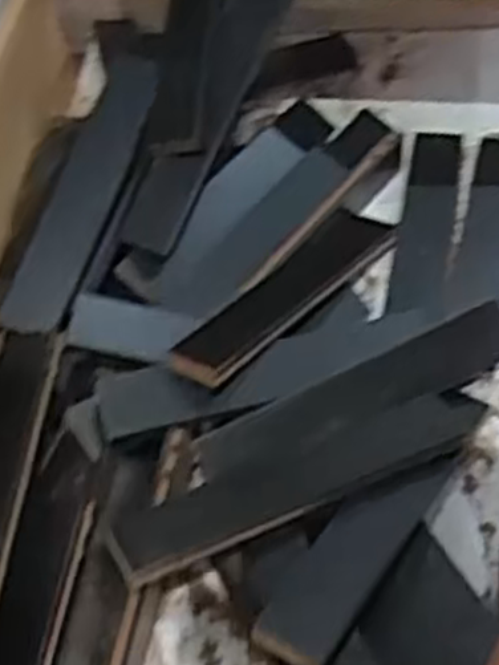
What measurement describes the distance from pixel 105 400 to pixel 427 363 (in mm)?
213

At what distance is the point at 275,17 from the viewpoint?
79.1 centimetres

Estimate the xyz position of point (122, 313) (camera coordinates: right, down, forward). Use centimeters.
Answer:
(-8.4, -1.2, 68.3)

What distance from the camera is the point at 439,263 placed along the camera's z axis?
779mm

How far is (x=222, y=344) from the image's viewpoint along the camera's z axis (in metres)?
0.663

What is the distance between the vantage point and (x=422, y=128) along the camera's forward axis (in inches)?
33.81

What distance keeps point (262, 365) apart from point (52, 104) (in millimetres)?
409

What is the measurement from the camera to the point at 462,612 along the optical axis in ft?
1.964

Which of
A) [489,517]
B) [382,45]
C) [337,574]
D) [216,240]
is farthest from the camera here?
[382,45]

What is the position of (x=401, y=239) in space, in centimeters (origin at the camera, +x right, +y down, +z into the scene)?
(11.5, -7.1, 78.7)

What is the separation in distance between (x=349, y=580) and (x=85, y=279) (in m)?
0.287

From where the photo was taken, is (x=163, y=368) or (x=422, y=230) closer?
(x=163, y=368)

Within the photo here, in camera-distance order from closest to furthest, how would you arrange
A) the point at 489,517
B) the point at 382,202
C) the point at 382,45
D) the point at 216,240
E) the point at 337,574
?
the point at 337,574 → the point at 489,517 → the point at 216,240 → the point at 382,202 → the point at 382,45

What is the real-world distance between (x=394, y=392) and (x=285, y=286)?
10.6 cm

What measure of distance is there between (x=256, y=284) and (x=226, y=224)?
0.194 feet

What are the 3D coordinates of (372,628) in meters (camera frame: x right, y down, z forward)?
(0.067, 0.162, 0.577)

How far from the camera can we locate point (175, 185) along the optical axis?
0.739 metres

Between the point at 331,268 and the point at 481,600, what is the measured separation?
25.2cm

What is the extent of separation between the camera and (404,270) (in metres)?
0.775

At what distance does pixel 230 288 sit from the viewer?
75.0cm

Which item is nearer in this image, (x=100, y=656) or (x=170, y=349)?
(x=100, y=656)

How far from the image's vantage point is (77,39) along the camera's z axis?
102.1 cm

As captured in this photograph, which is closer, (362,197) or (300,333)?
(300,333)
